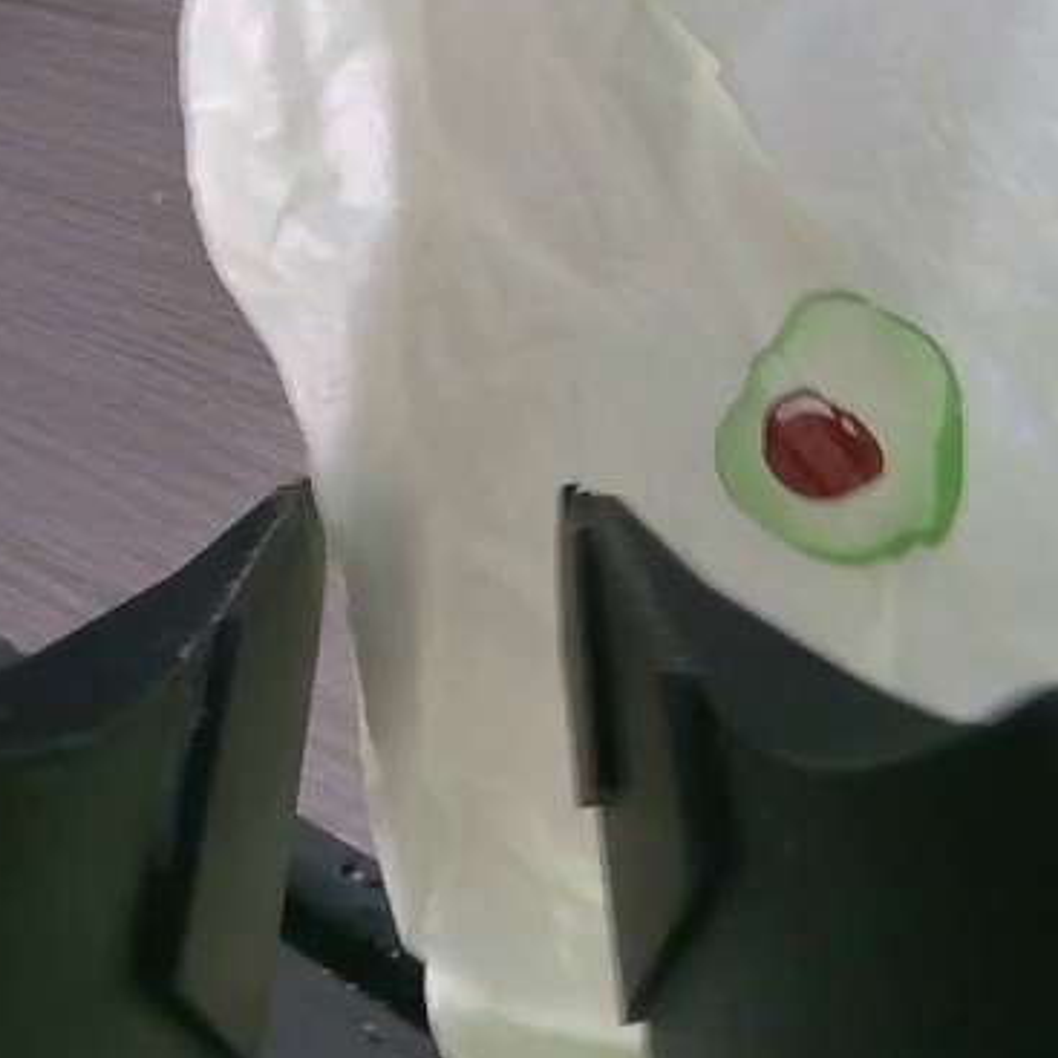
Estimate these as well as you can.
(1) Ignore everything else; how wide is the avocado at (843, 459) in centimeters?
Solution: 6.0
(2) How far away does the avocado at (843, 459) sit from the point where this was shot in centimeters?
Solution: 29.3
